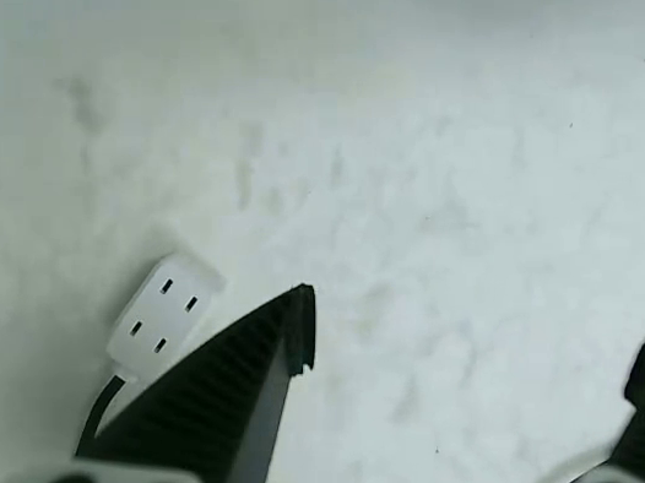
- the point at (488, 433) depth estimate (mm): 250
- estimated depth of the point at (336, 64) (mm): 231
- the point at (606, 349) depth (from camera) (mm): 243
- distance the point at (481, 386) to the point at (23, 260) (mm): 208
- the point at (23, 260) camera range (mm): 245
- closest between the point at (481, 386) and the point at (222, 432): point at (222, 432)
